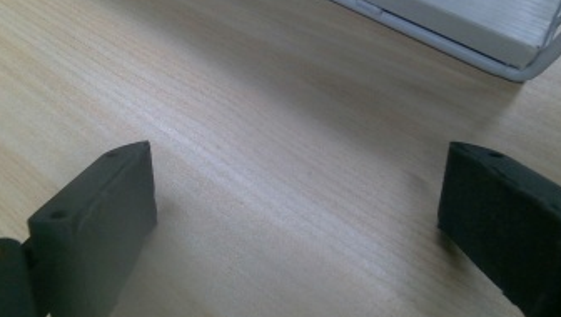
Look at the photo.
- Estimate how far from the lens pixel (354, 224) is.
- Approx. 102 mm.
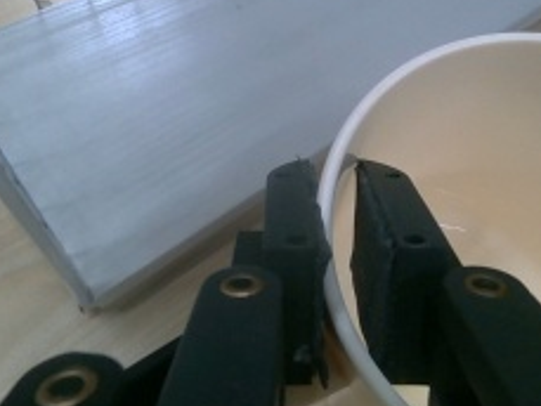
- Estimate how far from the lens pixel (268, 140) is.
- Approx. 219 mm.
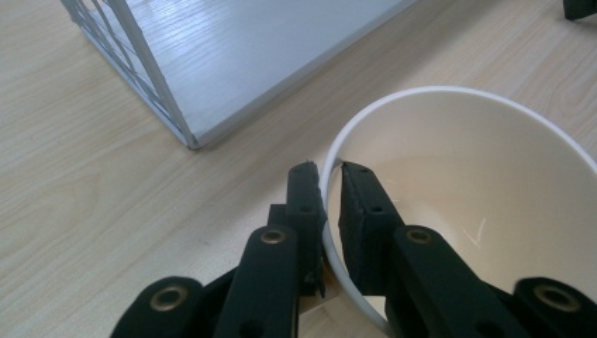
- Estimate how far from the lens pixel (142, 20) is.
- Approx. 233 mm.
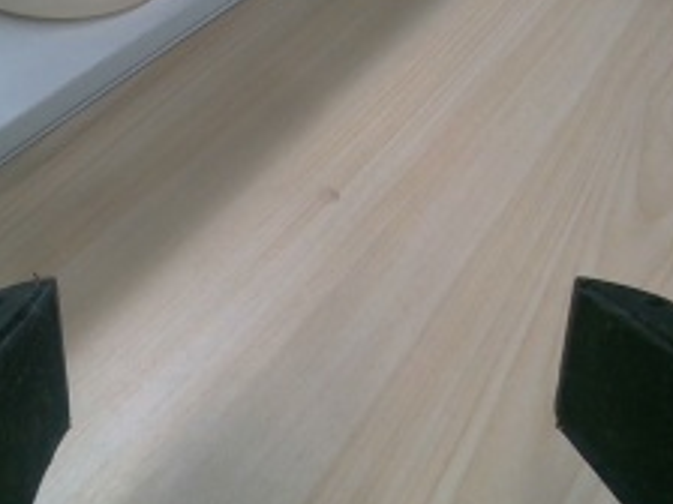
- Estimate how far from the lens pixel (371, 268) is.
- Approx. 179 mm.
